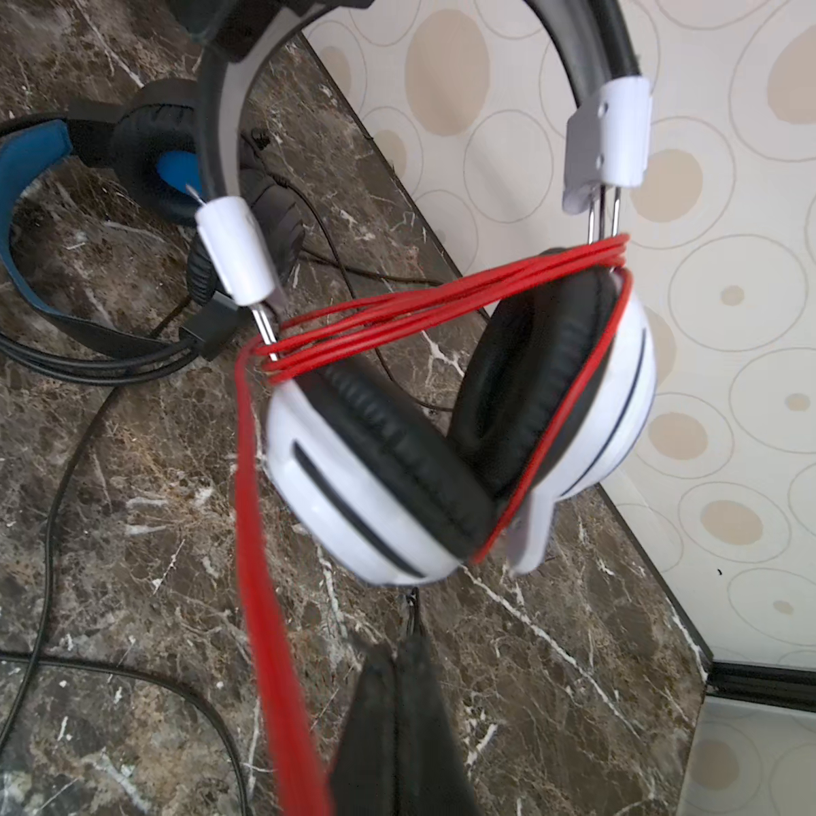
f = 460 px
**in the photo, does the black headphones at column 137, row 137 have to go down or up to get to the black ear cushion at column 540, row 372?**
down

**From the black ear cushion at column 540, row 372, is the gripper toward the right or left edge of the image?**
left

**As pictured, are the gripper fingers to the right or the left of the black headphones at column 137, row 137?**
right

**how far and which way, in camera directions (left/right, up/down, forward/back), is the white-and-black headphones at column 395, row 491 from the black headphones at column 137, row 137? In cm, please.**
17.1 cm to the right; 19.0 cm down; 15.8 cm back

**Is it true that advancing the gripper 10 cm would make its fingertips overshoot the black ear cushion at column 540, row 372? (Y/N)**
Y

